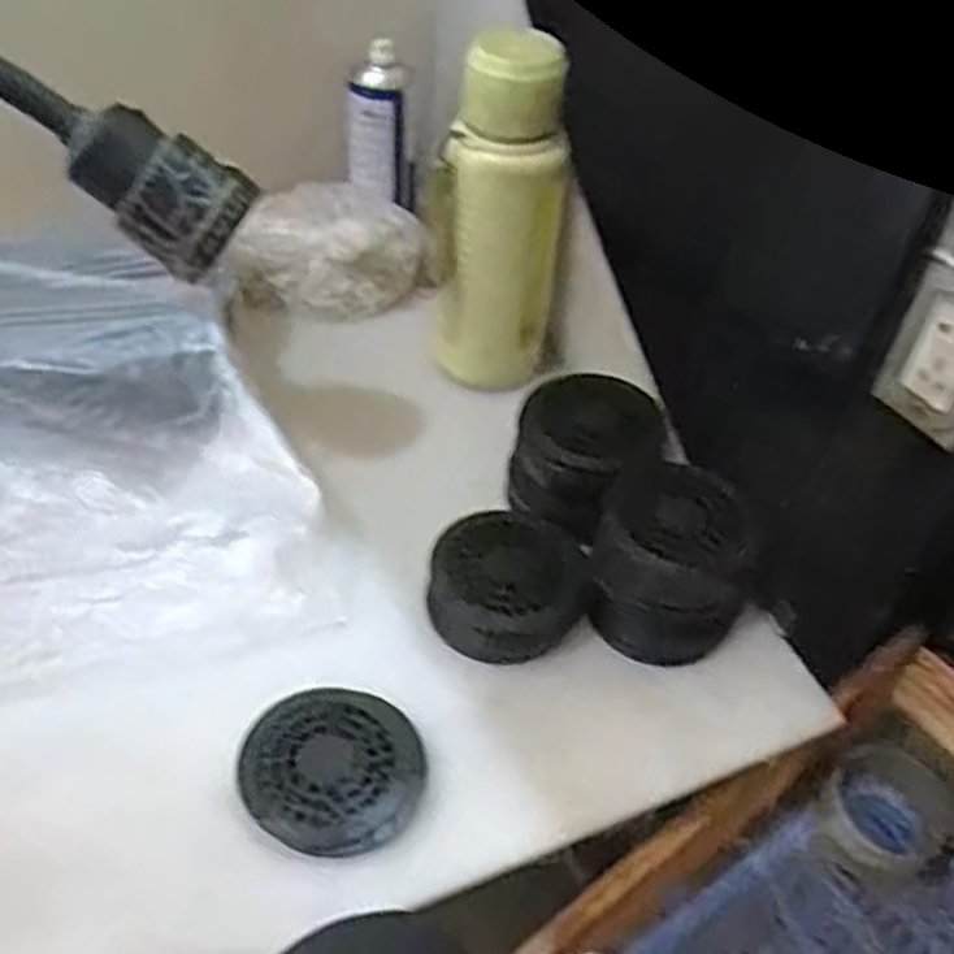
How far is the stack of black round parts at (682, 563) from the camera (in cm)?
66.2
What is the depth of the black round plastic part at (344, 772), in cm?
57.7
